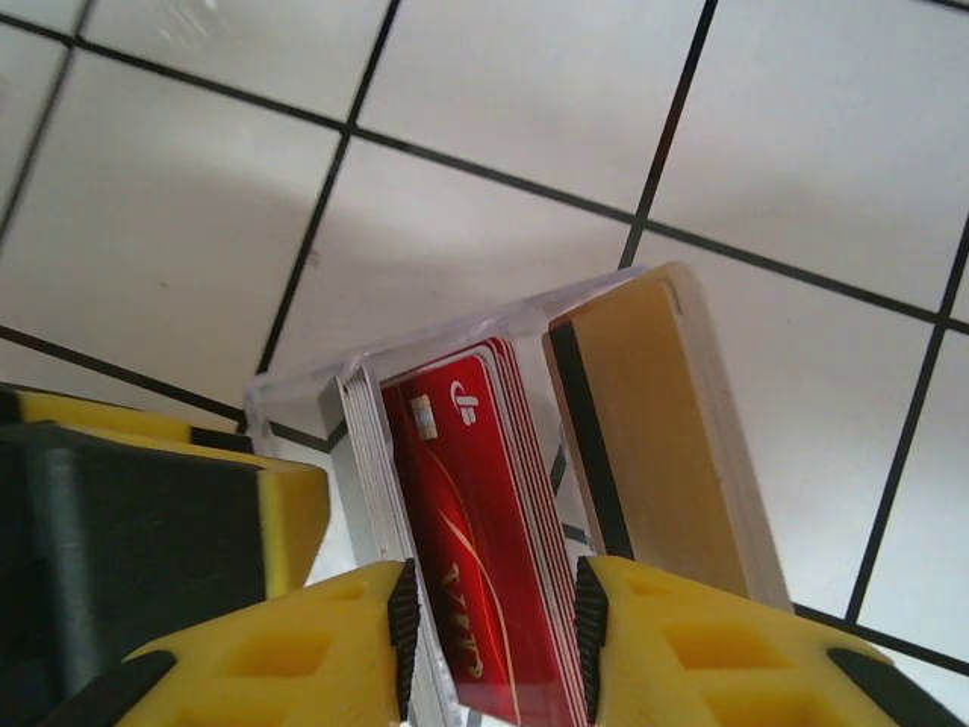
Do you know how far the fingertips are from the red card at pixel (451, 455)?
A. 0.10 metres B. 0.05 metres
B

